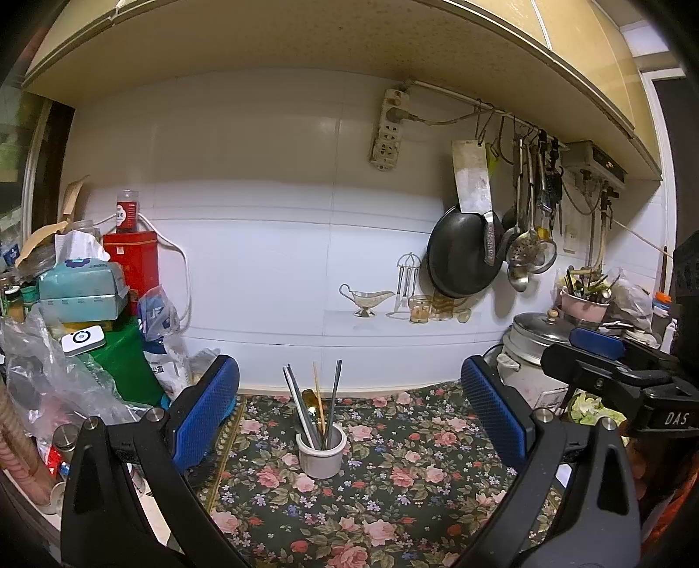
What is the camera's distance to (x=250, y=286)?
1.925 feet

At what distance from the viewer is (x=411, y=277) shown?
2.107 feet

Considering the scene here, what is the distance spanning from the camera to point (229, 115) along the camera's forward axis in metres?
0.486

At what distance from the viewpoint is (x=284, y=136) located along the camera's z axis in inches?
20.54

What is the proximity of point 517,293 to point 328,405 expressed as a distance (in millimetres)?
643

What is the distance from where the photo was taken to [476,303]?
69.2 centimetres

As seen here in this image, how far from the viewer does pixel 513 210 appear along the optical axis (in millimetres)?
570

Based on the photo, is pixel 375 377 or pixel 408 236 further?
pixel 375 377

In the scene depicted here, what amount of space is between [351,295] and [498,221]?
406 millimetres

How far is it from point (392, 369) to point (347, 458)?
11.05 inches

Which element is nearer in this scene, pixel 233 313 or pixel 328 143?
pixel 328 143

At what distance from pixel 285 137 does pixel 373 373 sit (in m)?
0.623

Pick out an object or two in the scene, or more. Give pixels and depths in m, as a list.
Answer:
- cup (320, 455): 0.393 m
- utensils (315, 403): 0.483 m

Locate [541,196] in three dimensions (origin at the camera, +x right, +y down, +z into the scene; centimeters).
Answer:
(50.1, -22.4, 54.7)

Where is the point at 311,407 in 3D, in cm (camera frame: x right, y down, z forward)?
(-7.6, 24.4, 47.8)

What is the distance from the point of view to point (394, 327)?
2.184 ft

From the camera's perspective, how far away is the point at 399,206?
1.964 feet
